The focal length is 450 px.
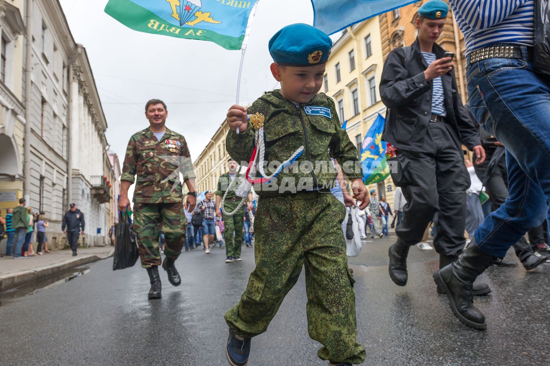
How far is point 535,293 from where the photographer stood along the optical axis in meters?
3.33

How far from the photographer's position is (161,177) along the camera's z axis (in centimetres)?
468

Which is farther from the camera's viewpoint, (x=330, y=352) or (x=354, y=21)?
(x=354, y=21)

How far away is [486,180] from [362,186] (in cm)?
338

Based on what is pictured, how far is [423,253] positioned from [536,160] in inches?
223

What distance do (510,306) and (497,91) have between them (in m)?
1.62

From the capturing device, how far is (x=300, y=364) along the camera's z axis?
2169mm

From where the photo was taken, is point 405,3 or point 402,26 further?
point 402,26

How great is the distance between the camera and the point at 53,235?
2043 cm

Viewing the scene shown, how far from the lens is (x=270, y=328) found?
289 centimetres

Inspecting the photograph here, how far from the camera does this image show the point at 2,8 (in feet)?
46.8

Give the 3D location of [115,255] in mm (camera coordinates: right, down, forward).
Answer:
(-1695, 772, 4799)

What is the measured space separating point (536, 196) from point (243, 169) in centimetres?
149

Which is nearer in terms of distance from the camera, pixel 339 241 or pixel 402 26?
pixel 339 241

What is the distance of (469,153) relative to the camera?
19800 mm

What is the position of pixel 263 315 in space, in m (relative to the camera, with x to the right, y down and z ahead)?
(-0.05, 0.58, 2.00)

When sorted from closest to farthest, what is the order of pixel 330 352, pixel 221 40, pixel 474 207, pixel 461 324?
pixel 330 352
pixel 461 324
pixel 221 40
pixel 474 207

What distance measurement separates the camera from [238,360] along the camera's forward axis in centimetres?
203

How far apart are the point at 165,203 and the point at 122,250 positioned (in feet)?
2.22

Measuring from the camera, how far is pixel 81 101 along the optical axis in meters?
30.4

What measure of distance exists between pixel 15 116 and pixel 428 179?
630 inches

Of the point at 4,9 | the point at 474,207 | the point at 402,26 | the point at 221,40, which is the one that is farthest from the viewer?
the point at 402,26

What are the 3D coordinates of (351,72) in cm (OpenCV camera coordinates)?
(536, -779, 3151)
